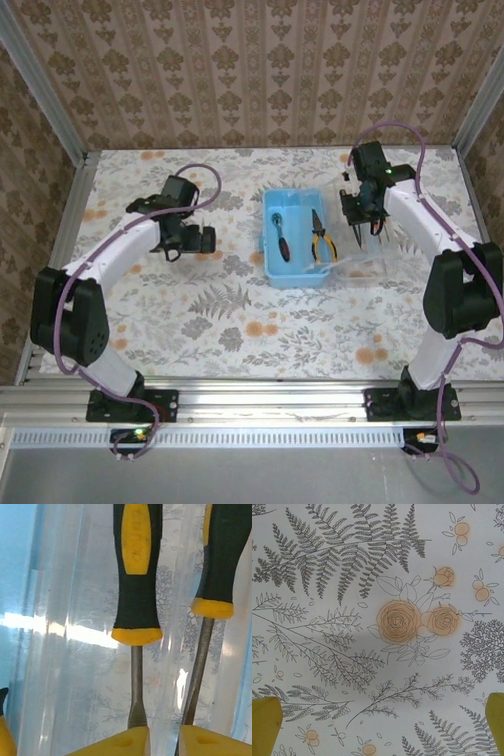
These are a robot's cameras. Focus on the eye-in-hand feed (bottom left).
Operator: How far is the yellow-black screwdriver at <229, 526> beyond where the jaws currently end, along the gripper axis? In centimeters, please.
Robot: 2.9cm or so.
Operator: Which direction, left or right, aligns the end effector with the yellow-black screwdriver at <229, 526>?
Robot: Going by the photo, right.
